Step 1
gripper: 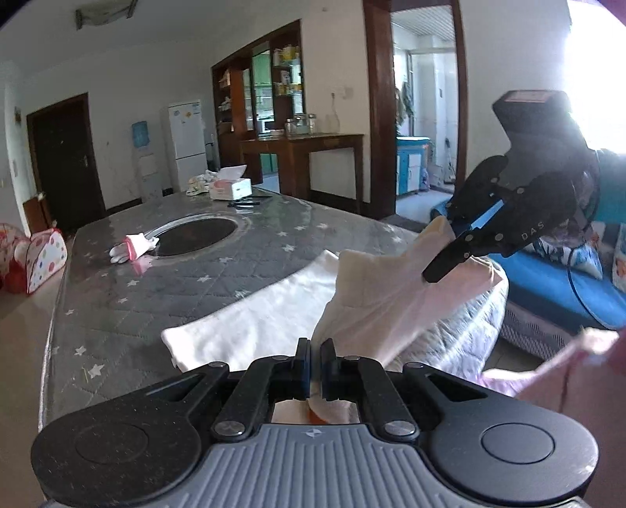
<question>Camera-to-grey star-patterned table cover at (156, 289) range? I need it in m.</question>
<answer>roughly 0.429 meters</answer>
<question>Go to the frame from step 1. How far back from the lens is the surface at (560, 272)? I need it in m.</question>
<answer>roughly 0.947 meters</answer>
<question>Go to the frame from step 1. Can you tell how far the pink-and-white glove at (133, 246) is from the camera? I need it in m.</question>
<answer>roughly 0.527 meters</answer>
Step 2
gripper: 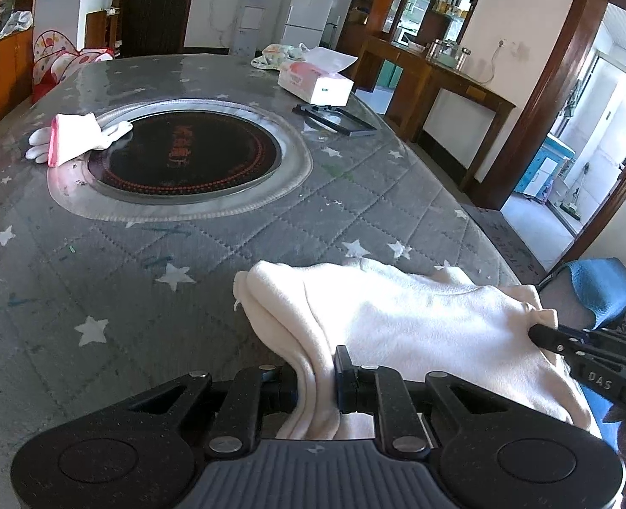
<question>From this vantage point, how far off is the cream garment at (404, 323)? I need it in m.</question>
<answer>roughly 0.186 meters</answer>
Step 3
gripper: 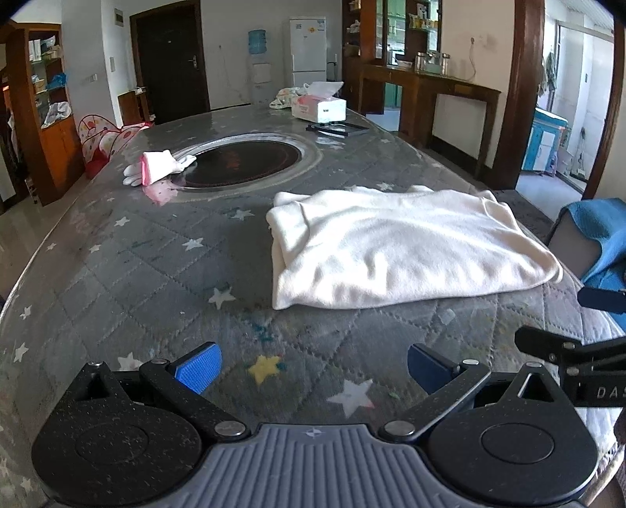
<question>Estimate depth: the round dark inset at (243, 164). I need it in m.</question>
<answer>roughly 0.443 meters</answer>
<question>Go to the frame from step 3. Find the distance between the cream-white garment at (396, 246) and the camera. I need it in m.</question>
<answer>roughly 0.238 meters</answer>
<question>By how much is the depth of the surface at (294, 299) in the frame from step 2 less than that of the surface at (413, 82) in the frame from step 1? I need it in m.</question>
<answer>3.052 meters</answer>
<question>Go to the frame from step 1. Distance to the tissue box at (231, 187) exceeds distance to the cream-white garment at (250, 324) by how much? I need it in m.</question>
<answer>roughly 0.504 meters</answer>
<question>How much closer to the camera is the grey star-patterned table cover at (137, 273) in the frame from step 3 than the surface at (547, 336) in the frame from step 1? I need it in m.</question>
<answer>0.586 meters</answer>
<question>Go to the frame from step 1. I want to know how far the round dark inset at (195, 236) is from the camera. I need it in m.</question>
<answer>roughly 0.631 meters</answer>
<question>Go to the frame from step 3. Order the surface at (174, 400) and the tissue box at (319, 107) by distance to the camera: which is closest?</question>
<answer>the surface at (174, 400)</answer>
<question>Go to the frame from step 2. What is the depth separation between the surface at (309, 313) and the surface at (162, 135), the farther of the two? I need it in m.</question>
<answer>roughly 0.200 meters</answer>
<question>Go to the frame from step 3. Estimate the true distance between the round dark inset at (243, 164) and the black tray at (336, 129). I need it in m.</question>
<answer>roughly 0.253 meters</answer>
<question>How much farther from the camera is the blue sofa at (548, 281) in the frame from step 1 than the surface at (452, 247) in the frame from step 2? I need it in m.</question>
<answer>0.597 meters</answer>
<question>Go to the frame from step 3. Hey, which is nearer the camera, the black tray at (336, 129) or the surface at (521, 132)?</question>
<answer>the black tray at (336, 129)</answer>
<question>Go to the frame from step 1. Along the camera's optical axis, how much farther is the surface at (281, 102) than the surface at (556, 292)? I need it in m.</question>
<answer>roughly 2.161 meters</answer>
